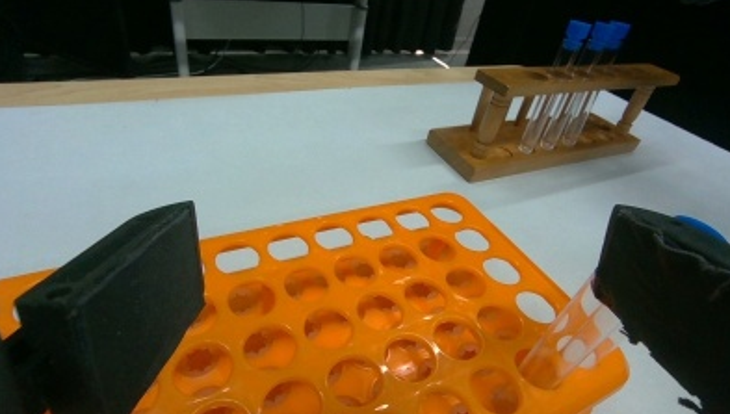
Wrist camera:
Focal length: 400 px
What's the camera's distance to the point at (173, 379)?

The estimated depth of the point at (173, 379) from the camera is 12.7 cm.

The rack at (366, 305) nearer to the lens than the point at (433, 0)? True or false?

True.

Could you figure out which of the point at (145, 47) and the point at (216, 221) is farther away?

Of the point at (145, 47) and the point at (216, 221), the more distant from the viewpoint is the point at (145, 47).

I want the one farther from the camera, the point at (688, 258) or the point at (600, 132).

Comparing how far the point at (688, 258) and the point at (600, 132) are from the camera, the farther is the point at (600, 132).

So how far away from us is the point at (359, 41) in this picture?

The picture puts the point at (359, 41) at a depth of 181.3 cm.

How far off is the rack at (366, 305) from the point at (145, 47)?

The vector from the point at (145, 47) to the rack at (366, 305) has a length of 221.2 cm.

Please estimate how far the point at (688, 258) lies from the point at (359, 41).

The point at (688, 258) and the point at (359, 41) are 190.6 cm apart.

